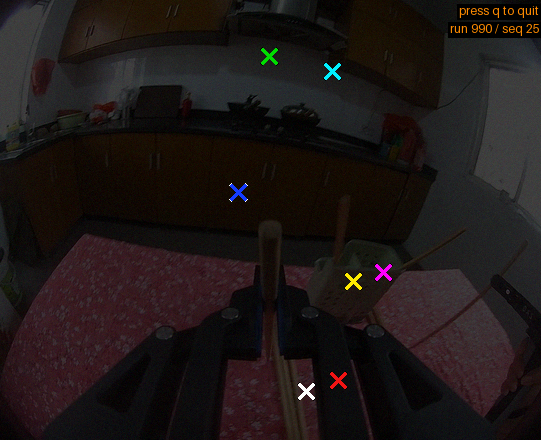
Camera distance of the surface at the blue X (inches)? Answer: Around 54.5 in.
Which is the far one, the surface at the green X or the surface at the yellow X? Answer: The surface at the green X.
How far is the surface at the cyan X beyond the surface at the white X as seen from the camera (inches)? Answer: Around 50.2 in.
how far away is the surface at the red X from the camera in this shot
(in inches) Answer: Around 1.6 in.
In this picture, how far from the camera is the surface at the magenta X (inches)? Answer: Around 10.3 in.
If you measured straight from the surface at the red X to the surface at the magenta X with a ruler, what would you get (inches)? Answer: Around 10.4 in.
